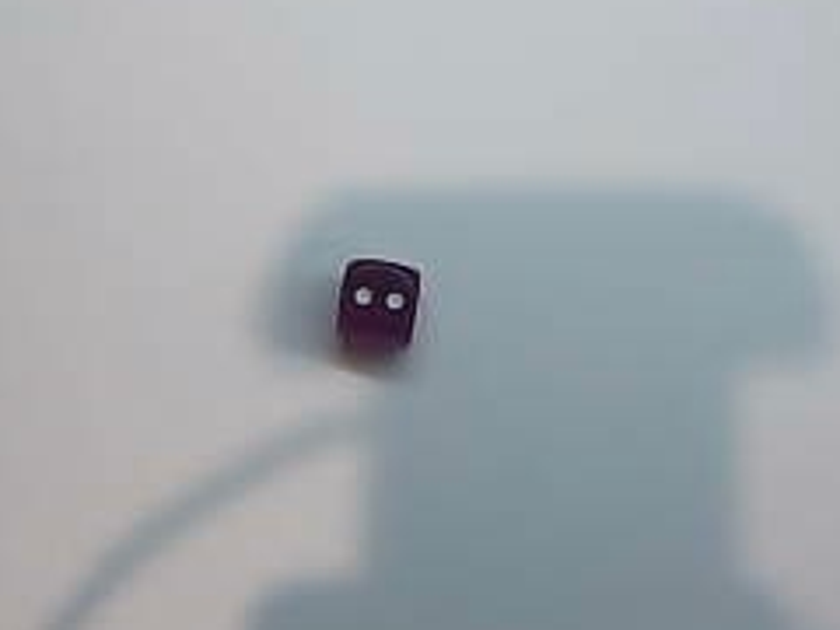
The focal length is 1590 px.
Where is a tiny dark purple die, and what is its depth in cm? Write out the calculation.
Pixel: (379, 299)
Opposite edges: (378, 260), (378, 351)
Size in the image = 351 − 260 = 91 px
True size ≈ 1.5 cm
Distance from the camera = focal length × true size / size in the image = 1590 × 1.5 / 91 = 26.2 cm
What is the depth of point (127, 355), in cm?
25.4
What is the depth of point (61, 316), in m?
0.255
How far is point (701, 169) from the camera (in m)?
0.266
